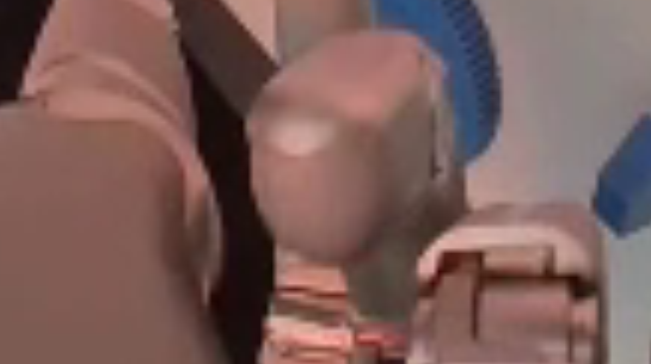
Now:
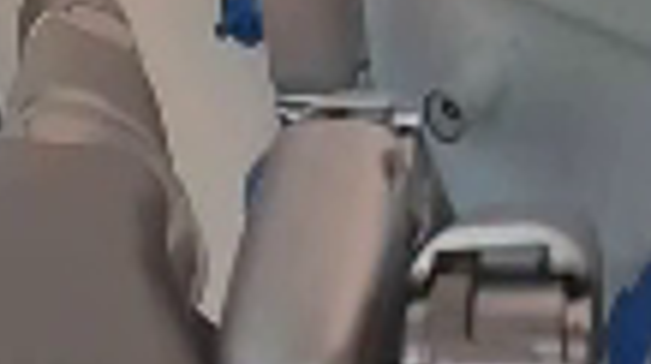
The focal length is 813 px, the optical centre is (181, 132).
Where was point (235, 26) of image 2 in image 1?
out of view
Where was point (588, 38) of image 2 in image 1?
out of view
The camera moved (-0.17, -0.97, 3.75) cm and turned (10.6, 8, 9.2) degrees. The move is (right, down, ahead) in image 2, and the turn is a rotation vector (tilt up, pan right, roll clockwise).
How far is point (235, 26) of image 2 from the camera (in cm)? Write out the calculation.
Match in image 1: out of view, so can't triangulate
Estimated depth ≈ 19.0 cm
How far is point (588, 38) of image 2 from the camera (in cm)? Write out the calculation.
Match in image 1: out of view, so can't triangulate
Estimated depth ≈ 13.2 cm
